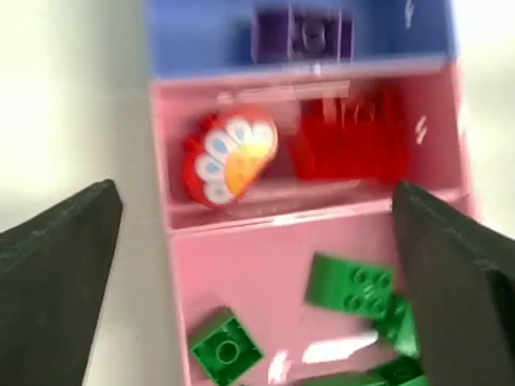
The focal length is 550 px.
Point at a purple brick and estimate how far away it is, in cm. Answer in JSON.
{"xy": [291, 33], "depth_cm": 30.9}
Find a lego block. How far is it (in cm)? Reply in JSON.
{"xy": [222, 344], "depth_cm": 31.0}
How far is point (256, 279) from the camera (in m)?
0.339
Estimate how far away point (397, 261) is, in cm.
36.3
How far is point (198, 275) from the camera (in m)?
0.329
